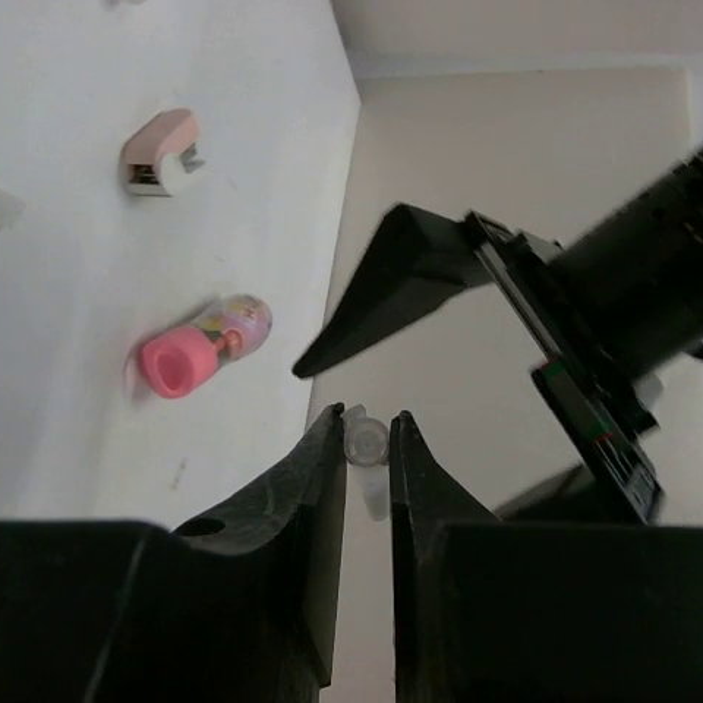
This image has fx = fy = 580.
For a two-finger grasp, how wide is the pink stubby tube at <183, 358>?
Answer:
~4 cm
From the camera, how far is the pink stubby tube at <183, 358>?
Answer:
~37 cm
